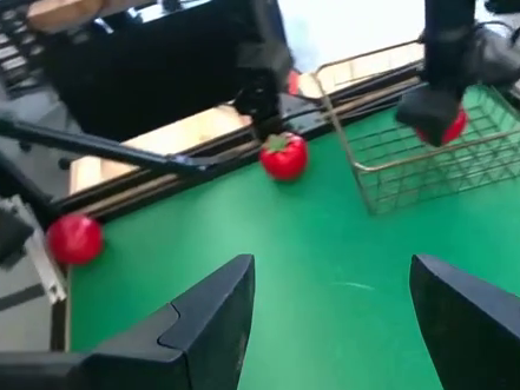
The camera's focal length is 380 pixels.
true width of the small red round tomato located at (285, 147): 69 millimeters
